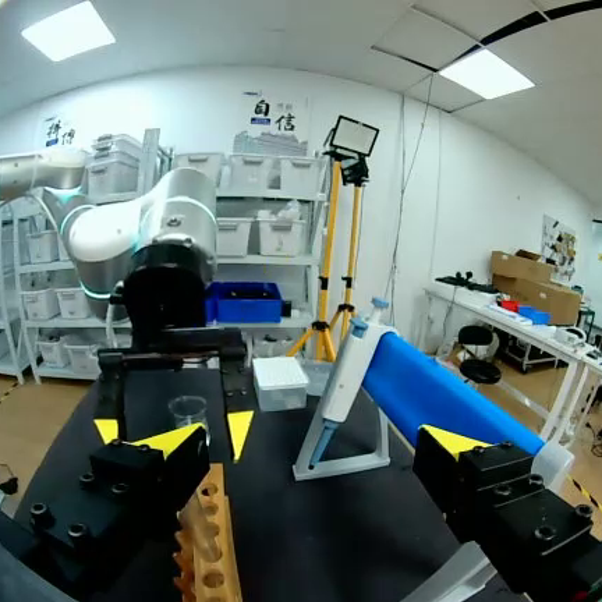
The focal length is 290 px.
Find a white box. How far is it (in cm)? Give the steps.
Location: (282, 382)
Edges: (255, 385), (308, 381)
Size in pixels = √((308 - 255)² + (385 - 381)²) = 53 px
Real size ≈ 10.9 cm
Depth = focal length · real size / size in pixels = 290 · 10.9 / 53 = 59.6 cm
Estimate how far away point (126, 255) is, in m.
0.311
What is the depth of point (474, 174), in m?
2.525
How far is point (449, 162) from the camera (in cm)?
242.7
